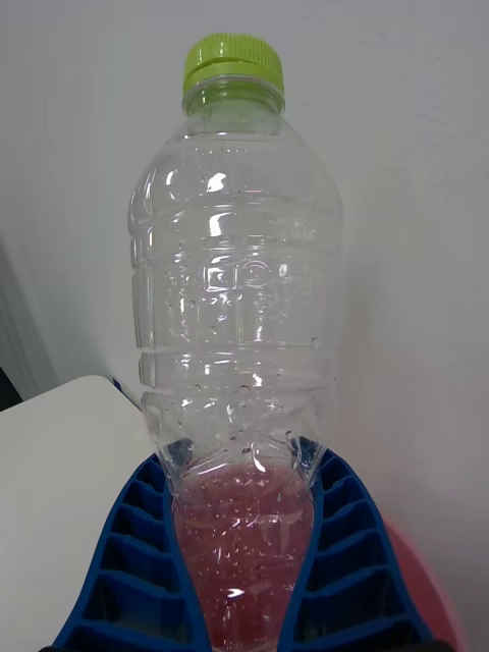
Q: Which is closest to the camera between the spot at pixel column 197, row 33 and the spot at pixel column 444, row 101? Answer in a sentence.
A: Of the spot at pixel column 197, row 33 and the spot at pixel column 444, row 101, the one in front from the camera's view is the spot at pixel column 444, row 101.
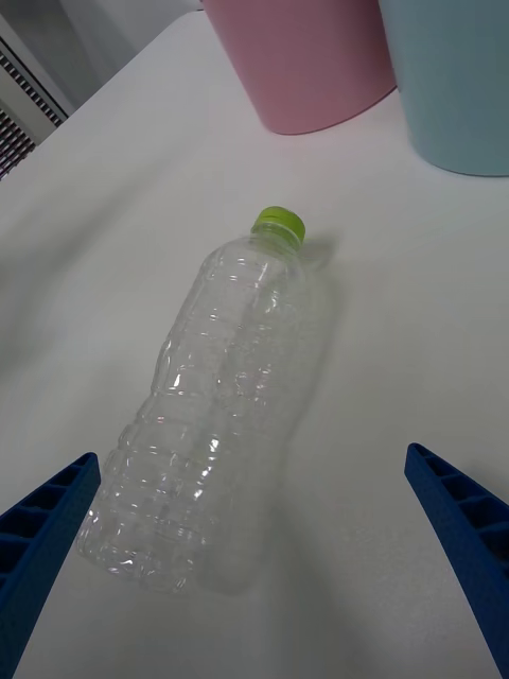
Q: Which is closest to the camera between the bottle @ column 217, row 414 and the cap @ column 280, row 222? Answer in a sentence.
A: Of the bottle @ column 217, row 414 and the cap @ column 280, row 222, the one in front from the camera's view is the bottle.
